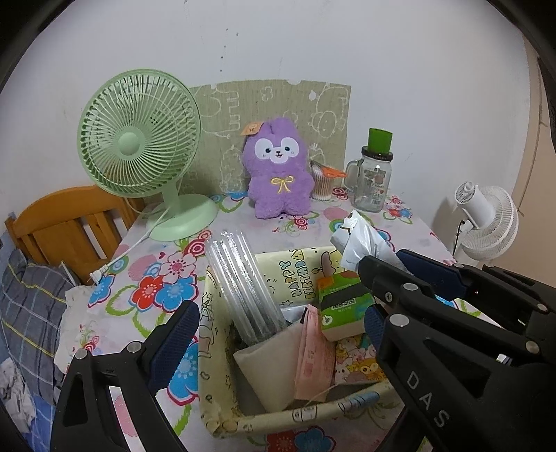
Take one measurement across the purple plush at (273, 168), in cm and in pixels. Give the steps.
Real size ≈ 12.0 cm
Endpoints: (249, 173), (306, 163)
Size in the image = sqrt((306 - 249)^2 + (173 - 163)^2) = 58 px
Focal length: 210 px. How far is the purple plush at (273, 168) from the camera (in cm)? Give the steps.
Depth = focal length * real size / size in the image = 210 * 12.0 / 58 = 43.4 cm
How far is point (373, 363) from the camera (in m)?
0.16
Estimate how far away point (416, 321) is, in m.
0.06
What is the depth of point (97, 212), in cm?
45.7
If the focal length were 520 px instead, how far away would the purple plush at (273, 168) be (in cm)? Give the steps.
Depth = focal length * real size / size in the image = 520 * 12.0 / 58 = 107.6 cm
